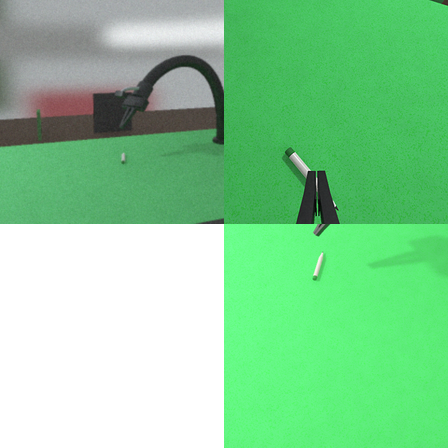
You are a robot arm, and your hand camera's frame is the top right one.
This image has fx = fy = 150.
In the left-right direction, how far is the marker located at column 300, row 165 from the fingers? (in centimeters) 2 cm left
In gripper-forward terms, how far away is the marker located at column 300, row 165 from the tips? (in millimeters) 96 mm
